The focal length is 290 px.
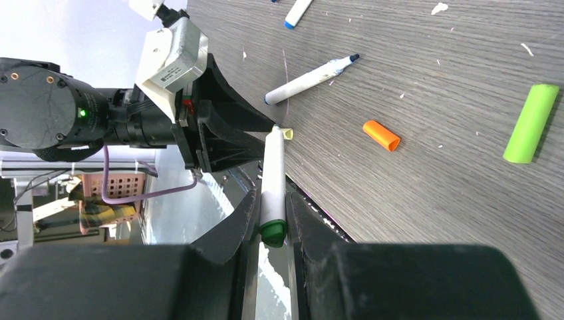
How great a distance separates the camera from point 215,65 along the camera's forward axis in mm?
284

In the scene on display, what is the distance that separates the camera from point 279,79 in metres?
0.351

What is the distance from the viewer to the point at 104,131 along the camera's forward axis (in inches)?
9.61

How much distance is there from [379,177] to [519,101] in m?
0.103

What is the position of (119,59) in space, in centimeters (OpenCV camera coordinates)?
(-37.3, -24.3, 66.9)

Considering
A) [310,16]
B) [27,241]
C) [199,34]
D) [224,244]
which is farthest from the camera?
[27,241]

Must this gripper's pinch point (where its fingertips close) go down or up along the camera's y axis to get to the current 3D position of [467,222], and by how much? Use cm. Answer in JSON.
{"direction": "down", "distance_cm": 2.0}

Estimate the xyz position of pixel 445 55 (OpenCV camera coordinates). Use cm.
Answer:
(11.5, -7.4, 19.5)

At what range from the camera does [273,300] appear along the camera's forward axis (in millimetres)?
350

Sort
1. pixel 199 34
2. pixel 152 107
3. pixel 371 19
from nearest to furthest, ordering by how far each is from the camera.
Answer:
pixel 199 34, pixel 371 19, pixel 152 107

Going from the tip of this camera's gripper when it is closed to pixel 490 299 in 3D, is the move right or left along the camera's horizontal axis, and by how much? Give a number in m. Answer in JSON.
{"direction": "right", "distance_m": 0.025}

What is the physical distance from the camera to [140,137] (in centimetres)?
27.3

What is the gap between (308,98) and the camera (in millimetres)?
307

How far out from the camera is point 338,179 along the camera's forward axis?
27.2 cm

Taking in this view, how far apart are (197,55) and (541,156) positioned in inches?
8.60

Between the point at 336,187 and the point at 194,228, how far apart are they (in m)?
0.380

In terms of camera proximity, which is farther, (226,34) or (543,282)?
(226,34)

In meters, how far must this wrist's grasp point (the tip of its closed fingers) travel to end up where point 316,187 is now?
0.152

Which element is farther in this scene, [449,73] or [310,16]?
[310,16]

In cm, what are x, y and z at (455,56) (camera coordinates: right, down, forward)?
(11.8, -7.1, 19.0)

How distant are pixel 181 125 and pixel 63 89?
8.5cm

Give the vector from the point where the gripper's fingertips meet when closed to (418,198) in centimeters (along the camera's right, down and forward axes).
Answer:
(10.6, 0.7, 6.1)

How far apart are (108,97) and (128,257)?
0.286 m

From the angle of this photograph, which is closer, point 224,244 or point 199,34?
point 224,244

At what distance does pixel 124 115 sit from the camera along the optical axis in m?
0.263

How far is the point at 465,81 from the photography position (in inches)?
7.30
